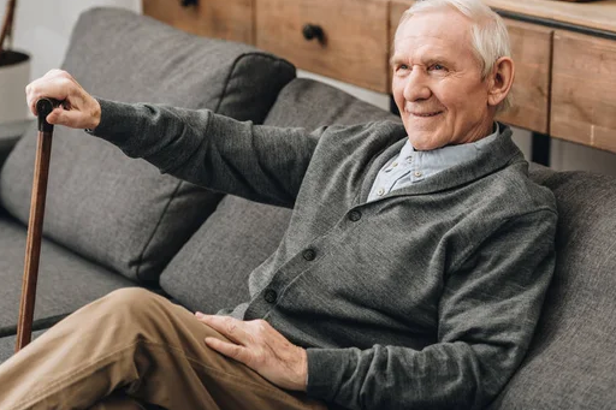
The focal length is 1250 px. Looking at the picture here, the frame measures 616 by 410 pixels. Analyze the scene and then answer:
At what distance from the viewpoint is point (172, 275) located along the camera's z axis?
8.24 feet

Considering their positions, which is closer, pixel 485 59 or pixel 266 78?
pixel 485 59

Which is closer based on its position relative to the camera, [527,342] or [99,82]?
[527,342]

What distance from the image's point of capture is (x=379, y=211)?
1989 millimetres

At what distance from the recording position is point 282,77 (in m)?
2.65

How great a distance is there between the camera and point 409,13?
2.01 m

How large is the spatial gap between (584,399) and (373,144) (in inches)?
24.3

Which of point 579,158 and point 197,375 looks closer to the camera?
point 197,375

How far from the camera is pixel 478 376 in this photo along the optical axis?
1801 mm

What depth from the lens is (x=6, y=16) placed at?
380 cm

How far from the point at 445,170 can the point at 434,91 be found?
0.41ft

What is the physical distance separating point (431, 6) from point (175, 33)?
102 centimetres

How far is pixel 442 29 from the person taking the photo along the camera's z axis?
77.1 inches

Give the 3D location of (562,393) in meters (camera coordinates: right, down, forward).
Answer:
(0.36, 0.27, 1.77)

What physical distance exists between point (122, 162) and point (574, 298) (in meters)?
1.15

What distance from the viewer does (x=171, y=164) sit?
2.14m

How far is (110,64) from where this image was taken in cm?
288

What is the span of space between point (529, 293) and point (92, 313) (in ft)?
2.12

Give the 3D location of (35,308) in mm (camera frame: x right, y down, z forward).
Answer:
(-537, 204, 2458)

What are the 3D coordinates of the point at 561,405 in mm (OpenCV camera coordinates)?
(356, 283, 1761)

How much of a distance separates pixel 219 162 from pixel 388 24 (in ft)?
2.69
